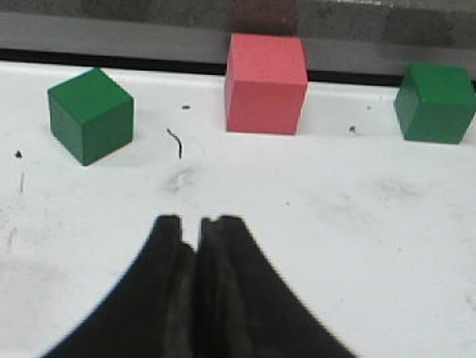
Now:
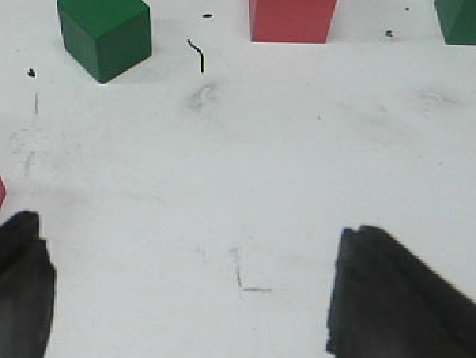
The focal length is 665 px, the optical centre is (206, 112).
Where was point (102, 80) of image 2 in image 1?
[85, 163]
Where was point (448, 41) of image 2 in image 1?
[406, 138]
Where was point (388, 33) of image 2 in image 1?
[352, 129]
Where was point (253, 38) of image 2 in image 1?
[228, 129]
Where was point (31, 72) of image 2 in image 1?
[19, 154]
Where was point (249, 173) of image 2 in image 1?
hidden
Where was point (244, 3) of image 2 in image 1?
[220, 97]
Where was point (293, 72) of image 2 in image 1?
[263, 162]
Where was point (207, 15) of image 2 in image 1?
[186, 107]
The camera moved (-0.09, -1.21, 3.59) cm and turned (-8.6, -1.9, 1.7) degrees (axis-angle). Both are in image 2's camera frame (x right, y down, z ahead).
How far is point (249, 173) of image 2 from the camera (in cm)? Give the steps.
Same point in image 1: hidden, so can't triangulate
Depth ≈ 44.3 cm
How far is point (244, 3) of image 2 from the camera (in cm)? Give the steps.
Same point in image 1: (220, 97)
Lens distortion: small
Corrected for the turn = (220, 97) rotated by (8.6, 1.9, -1.7) degrees = (241, -5)
Disparity in y = -5 - 3 = -8 px, too small to triangulate
Depth ≈ 54.2 cm
